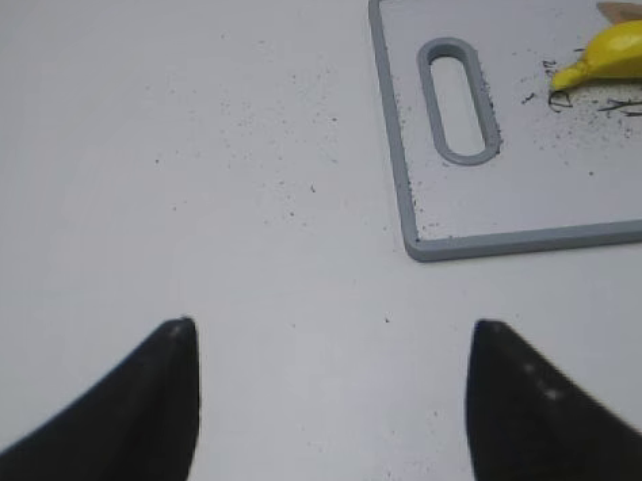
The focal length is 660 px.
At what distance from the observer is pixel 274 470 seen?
328mm

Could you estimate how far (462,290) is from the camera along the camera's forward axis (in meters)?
0.366

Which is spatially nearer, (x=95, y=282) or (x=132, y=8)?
(x=95, y=282)

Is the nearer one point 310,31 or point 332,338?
point 332,338

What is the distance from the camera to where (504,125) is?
1.356 feet

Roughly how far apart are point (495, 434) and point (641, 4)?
1.450 ft

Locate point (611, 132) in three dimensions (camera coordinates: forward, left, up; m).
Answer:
(0.402, -0.176, 0.066)

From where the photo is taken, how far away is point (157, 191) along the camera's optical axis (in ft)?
1.379

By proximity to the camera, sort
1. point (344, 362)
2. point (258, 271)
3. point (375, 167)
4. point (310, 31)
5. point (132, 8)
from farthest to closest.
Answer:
point (132, 8)
point (310, 31)
point (375, 167)
point (258, 271)
point (344, 362)

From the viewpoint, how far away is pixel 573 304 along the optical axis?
357 mm

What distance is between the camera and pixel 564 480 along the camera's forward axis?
85 millimetres

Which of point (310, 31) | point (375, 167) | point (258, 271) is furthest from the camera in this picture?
point (310, 31)

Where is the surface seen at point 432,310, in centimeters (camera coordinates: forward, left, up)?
(36.2, -6.0, -3.8)

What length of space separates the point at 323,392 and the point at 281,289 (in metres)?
0.063

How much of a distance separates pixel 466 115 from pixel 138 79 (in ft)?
0.767

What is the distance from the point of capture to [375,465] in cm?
32.5

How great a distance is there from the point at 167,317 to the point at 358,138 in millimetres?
163

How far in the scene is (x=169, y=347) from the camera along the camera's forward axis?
10.8 centimetres

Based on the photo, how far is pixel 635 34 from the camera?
0.402m

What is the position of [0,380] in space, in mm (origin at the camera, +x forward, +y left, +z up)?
(365, 171, -74)

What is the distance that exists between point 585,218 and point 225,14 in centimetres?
30.3

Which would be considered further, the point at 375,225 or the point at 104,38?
the point at 104,38

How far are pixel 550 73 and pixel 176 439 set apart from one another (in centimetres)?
38.9
